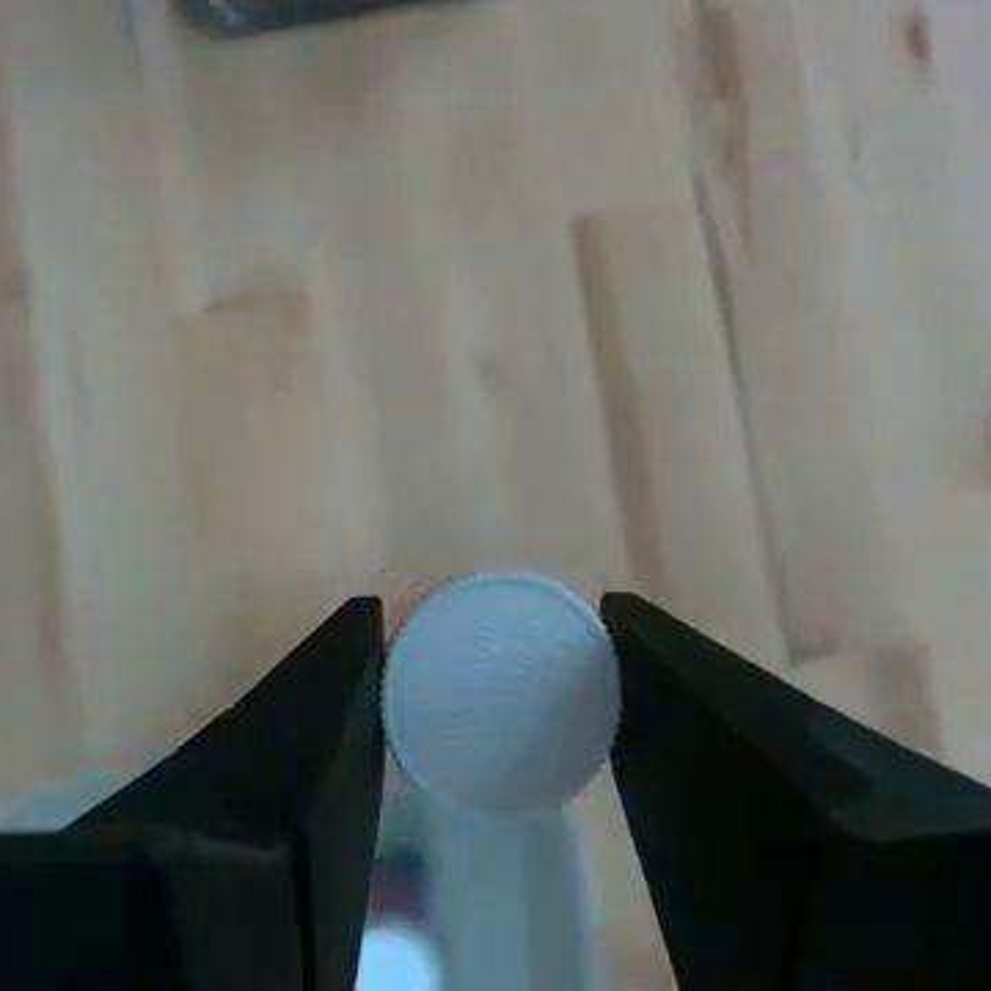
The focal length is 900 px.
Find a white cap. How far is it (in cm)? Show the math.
Pixel: (499, 686)
Edge pixels: (501, 573), (501, 810)
Size in pixels = 810 - 573 = 237 px
Physical size ≈ 2.4 cm
Depth = focal length * physical size / size in pixels = 900 * 2.4 / 237 = 9.1 cm
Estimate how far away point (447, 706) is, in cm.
9.3
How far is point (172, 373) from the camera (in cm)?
28.7
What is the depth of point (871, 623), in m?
0.280
